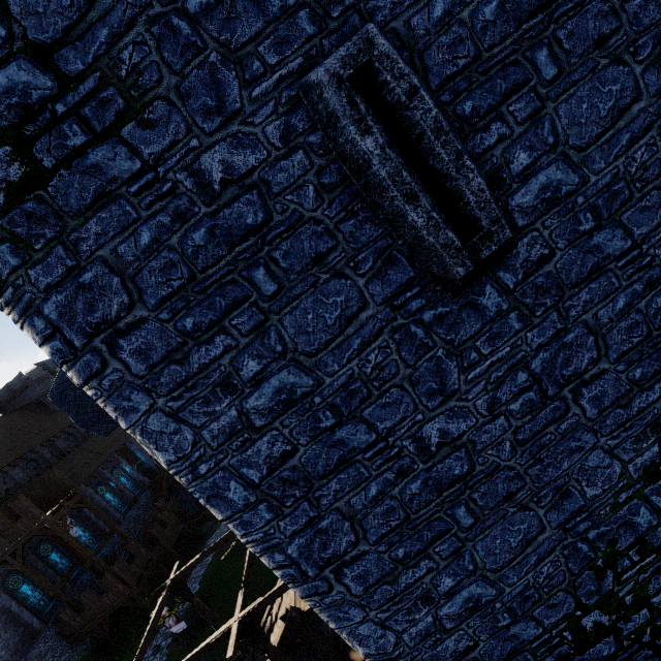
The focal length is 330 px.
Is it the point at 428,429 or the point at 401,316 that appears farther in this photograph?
the point at 428,429

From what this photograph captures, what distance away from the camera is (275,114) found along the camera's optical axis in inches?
122

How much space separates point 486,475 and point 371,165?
12.0 feet

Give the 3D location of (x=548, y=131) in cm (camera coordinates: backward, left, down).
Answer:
(-336, -222, -202)

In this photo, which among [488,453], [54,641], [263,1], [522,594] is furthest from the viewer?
[54,641]

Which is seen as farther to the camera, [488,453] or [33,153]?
[488,453]

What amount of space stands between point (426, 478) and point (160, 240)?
3836mm

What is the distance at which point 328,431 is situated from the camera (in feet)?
12.0

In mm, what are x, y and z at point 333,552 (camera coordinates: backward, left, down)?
(-3881, -30, 2601)

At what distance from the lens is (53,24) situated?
9.35ft

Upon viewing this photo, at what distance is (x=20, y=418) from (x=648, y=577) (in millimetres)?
54051

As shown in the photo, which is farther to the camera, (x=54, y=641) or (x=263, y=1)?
(x=54, y=641)

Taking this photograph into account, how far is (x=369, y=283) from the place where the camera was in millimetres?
3434

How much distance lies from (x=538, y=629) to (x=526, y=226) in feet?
16.8

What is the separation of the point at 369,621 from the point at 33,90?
21.6ft

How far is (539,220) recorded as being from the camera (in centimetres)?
349

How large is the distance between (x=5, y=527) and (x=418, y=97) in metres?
33.9

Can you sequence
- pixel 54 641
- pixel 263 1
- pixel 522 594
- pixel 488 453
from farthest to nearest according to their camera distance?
pixel 54 641, pixel 522 594, pixel 488 453, pixel 263 1

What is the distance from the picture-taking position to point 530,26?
10.5 feet

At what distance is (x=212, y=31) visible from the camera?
9.71ft

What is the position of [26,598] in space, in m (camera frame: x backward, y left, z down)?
(-24.77, 22.79, 20.08)

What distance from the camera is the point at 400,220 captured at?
10.6 ft

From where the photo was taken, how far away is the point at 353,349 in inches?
139
